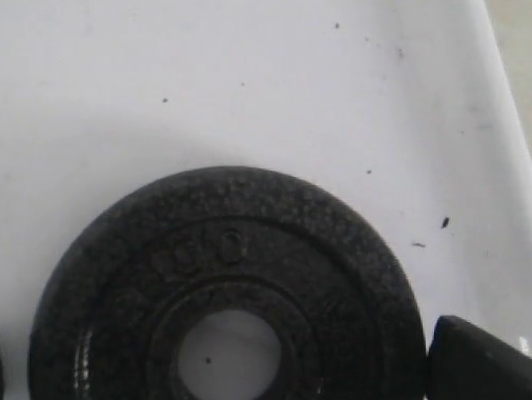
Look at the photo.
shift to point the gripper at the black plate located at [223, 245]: right 0 inches / up 1 inch
